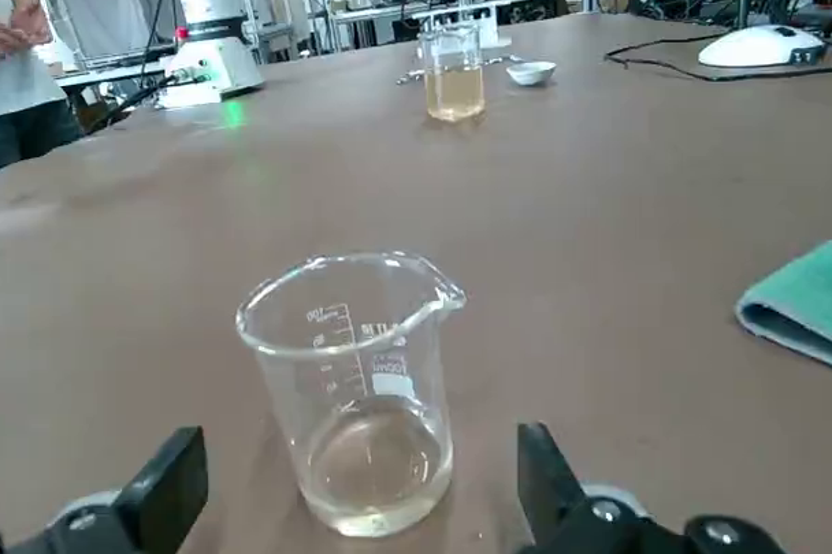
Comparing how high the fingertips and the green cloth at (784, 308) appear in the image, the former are lower.
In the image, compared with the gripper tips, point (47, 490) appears lower.
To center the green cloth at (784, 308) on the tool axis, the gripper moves 16.5 cm right and 2.1 cm up.
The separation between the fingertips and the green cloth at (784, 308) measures 17.7 cm.
